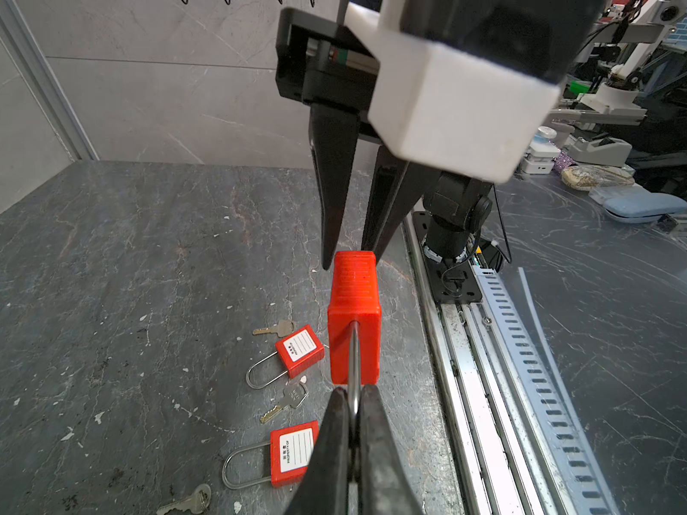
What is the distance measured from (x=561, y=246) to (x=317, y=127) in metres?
0.548

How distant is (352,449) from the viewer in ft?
0.251

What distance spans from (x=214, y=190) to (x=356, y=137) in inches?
21.67

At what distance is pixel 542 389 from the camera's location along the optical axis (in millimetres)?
328

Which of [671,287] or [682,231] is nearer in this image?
[671,287]

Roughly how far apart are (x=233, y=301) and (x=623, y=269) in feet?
2.023

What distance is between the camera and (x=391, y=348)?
36.4 cm

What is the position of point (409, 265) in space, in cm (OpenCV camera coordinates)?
(10.7, 1.1, 46.3)

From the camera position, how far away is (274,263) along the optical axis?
45.8 centimetres

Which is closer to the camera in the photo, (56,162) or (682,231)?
(682,231)

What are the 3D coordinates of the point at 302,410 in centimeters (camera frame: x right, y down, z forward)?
(-4.2, 14.9, 31.3)

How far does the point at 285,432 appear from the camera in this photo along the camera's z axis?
11.03 inches

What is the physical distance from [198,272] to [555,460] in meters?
0.481

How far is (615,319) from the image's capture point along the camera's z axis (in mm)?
393

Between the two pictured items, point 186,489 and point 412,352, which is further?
point 412,352

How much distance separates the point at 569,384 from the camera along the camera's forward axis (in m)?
0.330

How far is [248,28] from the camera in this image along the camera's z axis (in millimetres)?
556

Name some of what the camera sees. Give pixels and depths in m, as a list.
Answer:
- red padlock (354, 321): 0.107 m
